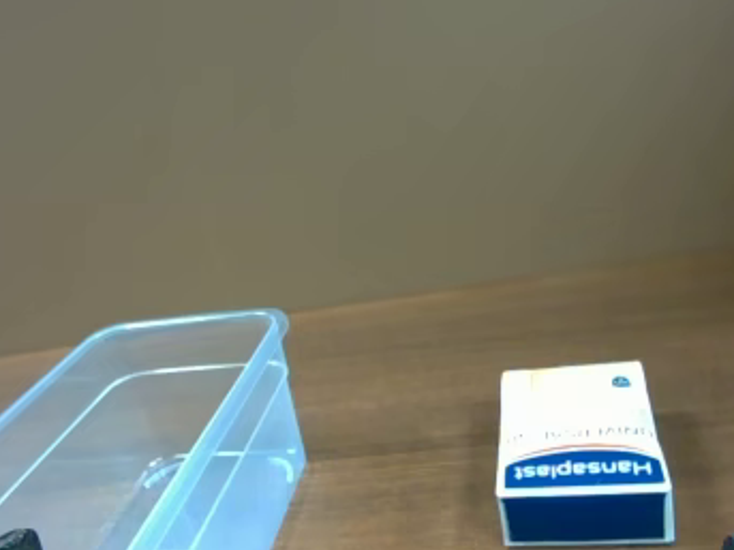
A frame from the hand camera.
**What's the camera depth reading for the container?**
443 mm

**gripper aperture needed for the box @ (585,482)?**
78 mm

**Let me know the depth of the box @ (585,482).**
321 mm

